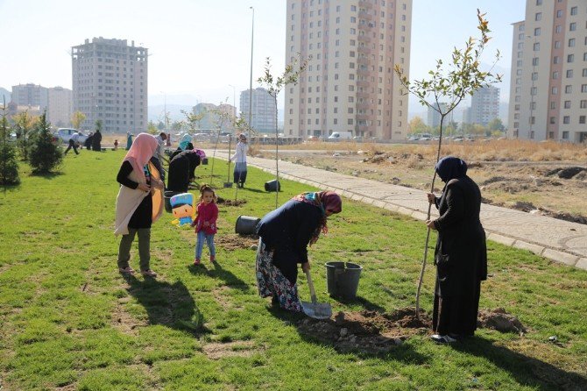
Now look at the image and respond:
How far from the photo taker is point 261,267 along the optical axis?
20.4 ft

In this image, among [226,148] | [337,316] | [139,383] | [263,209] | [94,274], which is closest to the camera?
[139,383]

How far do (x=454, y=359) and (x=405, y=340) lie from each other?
1.88ft

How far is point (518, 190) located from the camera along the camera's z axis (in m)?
19.0

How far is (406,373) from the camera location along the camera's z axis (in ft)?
15.1

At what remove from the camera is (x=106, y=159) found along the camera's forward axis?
102 ft

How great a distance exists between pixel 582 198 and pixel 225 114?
12265mm

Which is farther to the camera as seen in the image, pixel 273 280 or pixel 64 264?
pixel 64 264

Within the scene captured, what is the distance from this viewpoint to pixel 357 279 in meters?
6.74

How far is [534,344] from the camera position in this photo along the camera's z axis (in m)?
5.36

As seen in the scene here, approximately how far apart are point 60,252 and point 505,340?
21.7 ft

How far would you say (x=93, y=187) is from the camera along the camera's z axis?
58.5ft

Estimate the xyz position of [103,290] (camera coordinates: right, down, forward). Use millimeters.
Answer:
(-2279, 1142, 6797)

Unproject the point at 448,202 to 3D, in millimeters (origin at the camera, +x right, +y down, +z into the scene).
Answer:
(1412, 60, 5164)

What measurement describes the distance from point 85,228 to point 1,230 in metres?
1.44

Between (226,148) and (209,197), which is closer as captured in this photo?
(209,197)

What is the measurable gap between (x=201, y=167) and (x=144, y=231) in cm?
1907

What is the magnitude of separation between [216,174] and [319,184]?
496cm

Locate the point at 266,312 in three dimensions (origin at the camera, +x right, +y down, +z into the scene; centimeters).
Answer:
(-29, 126, 607)

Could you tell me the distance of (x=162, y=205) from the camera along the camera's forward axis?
8.05m

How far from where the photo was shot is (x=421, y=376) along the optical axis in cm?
454

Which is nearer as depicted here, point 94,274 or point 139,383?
point 139,383

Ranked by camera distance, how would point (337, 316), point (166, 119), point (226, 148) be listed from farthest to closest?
point (226, 148) → point (166, 119) → point (337, 316)
